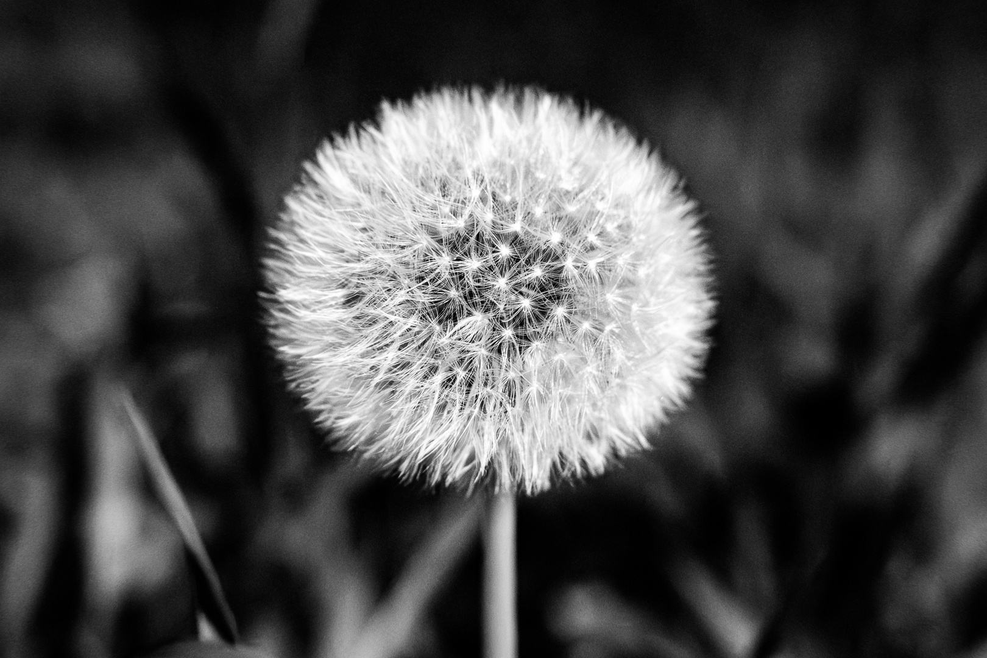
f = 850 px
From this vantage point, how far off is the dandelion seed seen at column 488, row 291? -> 8.5 centimetres
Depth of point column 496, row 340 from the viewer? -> 8.4 centimetres
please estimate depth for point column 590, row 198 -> 8.7 centimetres
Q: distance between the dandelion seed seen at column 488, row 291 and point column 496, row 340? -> 0.5 centimetres
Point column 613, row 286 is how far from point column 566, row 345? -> 0.8 centimetres
